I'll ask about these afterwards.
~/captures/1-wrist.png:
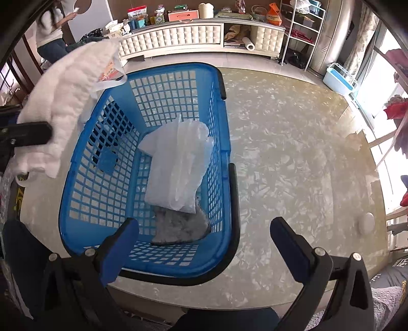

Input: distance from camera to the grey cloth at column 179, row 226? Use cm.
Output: 21.1
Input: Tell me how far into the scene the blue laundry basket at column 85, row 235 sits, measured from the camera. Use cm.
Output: 13.7
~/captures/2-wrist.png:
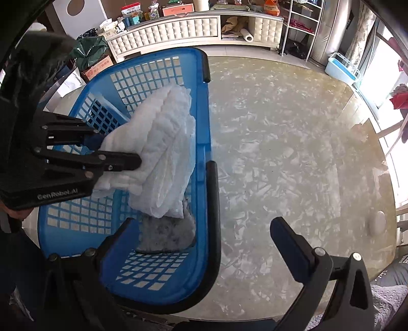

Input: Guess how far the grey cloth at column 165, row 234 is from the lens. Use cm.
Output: 18.3
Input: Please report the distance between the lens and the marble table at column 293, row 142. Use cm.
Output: 23.4
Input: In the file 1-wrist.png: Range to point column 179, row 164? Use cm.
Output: 19.7
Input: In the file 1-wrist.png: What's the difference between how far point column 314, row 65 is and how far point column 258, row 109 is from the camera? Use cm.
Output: 69.0
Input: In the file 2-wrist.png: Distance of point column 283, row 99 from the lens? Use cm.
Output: 27.5
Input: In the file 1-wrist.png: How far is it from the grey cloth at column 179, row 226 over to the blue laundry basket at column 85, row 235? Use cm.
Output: 13.2
